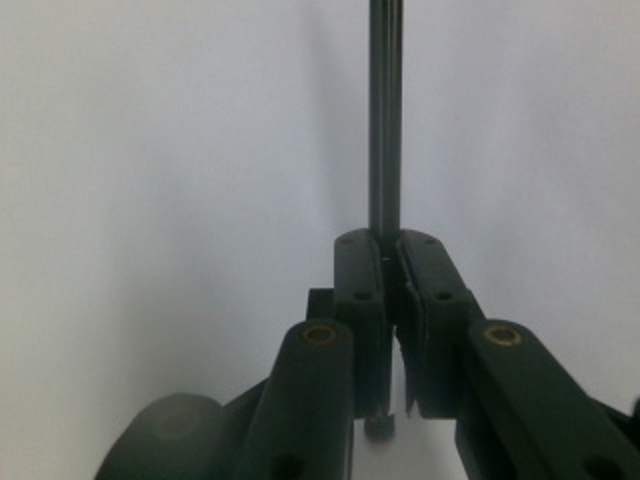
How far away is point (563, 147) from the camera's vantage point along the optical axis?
14.4 centimetres

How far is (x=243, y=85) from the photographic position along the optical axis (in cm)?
16.5

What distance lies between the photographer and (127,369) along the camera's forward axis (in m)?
0.147

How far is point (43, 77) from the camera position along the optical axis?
0.178 metres

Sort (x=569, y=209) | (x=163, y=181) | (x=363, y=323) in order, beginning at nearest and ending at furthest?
(x=363, y=323), (x=569, y=209), (x=163, y=181)

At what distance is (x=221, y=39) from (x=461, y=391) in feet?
0.512

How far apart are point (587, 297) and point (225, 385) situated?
119 mm

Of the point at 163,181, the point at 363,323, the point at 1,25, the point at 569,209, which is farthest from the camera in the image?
the point at 1,25

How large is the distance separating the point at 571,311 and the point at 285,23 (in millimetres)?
146

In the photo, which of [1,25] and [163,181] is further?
[1,25]

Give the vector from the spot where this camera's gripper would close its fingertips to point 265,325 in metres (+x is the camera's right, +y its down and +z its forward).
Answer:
(-0.033, 0.020, 0.033)

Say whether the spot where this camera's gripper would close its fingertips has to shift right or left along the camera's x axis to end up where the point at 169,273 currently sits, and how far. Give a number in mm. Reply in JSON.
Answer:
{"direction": "left", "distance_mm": 67}

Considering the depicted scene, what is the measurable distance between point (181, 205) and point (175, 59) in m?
0.060

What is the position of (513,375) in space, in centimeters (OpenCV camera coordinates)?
(2.7, 1.9, 5.9)

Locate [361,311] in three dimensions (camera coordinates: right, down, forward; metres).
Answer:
(0.007, 0.013, 0.077)

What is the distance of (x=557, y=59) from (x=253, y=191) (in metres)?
0.119

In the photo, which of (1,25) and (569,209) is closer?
(569,209)

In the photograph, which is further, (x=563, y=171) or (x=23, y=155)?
(x=23, y=155)

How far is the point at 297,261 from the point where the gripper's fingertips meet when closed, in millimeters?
43

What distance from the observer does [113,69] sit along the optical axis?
17.4 centimetres

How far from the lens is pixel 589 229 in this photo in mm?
137

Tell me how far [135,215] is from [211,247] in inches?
1.24

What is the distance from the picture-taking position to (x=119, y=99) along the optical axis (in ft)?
0.560

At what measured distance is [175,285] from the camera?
151 mm

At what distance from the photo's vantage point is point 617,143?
142 millimetres

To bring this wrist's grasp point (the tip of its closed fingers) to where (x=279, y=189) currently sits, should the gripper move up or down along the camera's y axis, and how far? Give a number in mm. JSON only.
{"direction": "up", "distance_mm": 26}

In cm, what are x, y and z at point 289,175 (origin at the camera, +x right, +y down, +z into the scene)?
(-1.1, -2.3, 15.5)
